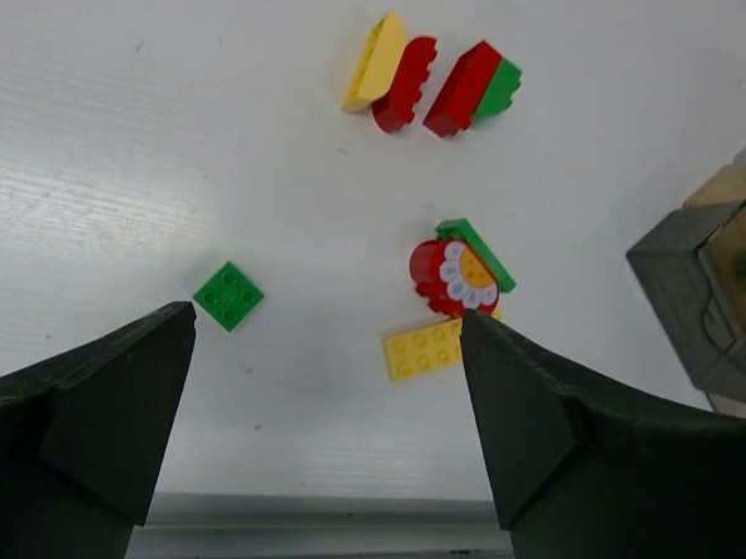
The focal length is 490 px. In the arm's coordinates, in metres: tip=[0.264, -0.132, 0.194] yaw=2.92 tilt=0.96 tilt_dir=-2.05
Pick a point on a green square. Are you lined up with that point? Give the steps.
Green square: at (228, 297)
Where the gripper would land, going straight down: (245, 298)
Error right in the picture ≈ -0.009 m
Error up in the picture ≈ 0.000 m
Picture right, in the arm's axes = (cos(yaw), sin(yaw)) = (cos(2.92), sin(2.92)) = (-0.976, 0.220)
Picture up, in the arm's axes = (-sin(yaw), cos(yaw)) = (-0.220, -0.976)
Move = error right × picture right + error up × picture up = -0.009 × (-0.976, 0.220) + 0.000 × (-0.220, -0.976) = (0.009, -0.002) m
New position = tip + move = (0.264, -0.132) + (0.009, -0.002) = (0.273, -0.134) m
Length of the move = √(0.009² + (-0.002)²) = 0.009 m
Lined up (within 0.02 m)? 0.009 < 0.02, so yes
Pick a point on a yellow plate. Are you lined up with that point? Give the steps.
Yellow plate: at (423, 349)
Where the gripper would land, going straight down: (245, 298)
Error right in the picture ≈ 0.127 m
Error up in the picture ≈ -0.038 m
Picture right, in the arm's axes = (cos(yaw), sin(yaw)) = (cos(2.92), sin(2.92)) = (-0.976, 0.220)
Picture up, in the arm's axes = (-sin(yaw), cos(yaw)) = (-0.220, -0.976)
Move = error right × picture right + error up × picture up = 0.127 × (-0.976, 0.220) + (-0.038) × (-0.220, -0.976) = (-0.116, 0.065) m
New position = tip + move = (0.264, -0.132) + (-0.116, 0.065) = (0.148, -0.067) m
Length of the move = √((-0.116)² + 0.065²) = 0.133 m
Lined up (within 0.02 m)? 0.133 ≥ 0.02, so no
